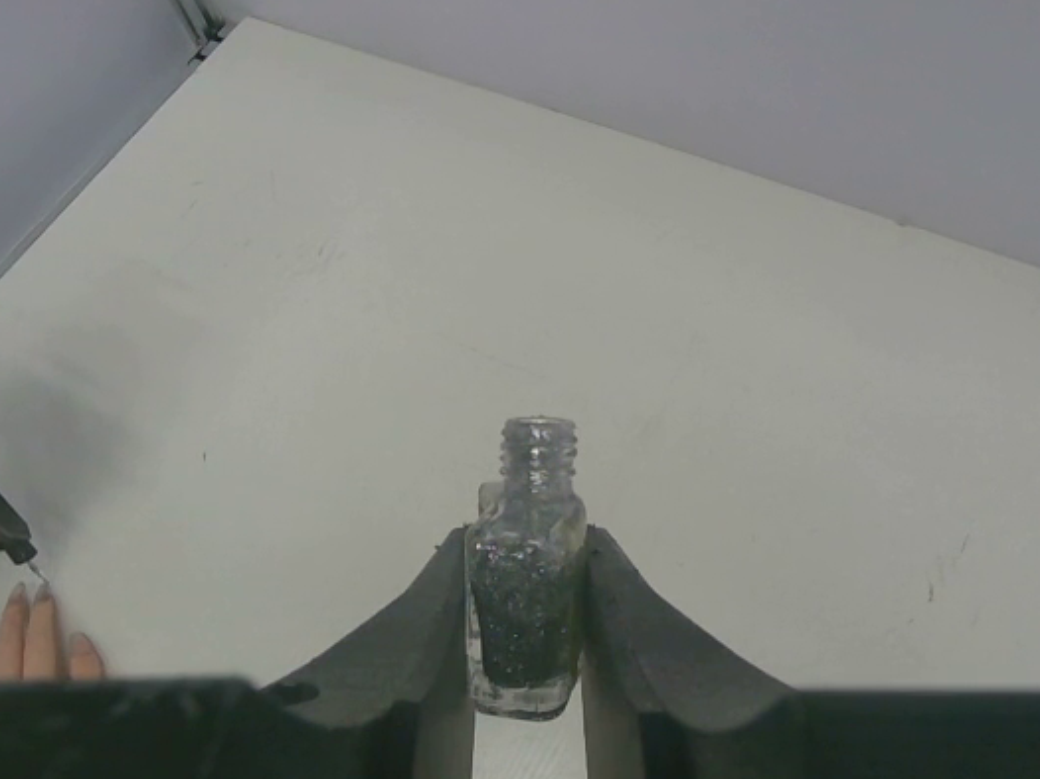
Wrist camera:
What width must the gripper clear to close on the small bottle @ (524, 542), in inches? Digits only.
0.7

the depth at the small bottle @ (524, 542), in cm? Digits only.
11.5

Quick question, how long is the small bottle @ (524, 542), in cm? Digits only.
4.6

